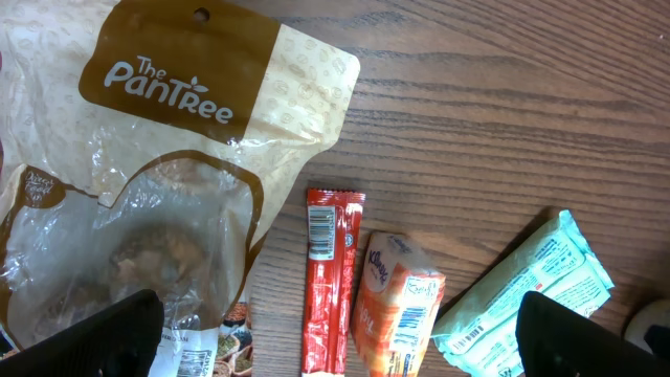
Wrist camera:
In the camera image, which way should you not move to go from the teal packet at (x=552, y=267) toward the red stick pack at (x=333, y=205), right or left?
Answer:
Right
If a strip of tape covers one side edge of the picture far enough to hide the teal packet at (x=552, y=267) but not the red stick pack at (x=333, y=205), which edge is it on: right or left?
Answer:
Right
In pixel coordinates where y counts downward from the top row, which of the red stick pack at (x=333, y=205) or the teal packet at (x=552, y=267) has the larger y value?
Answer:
The teal packet
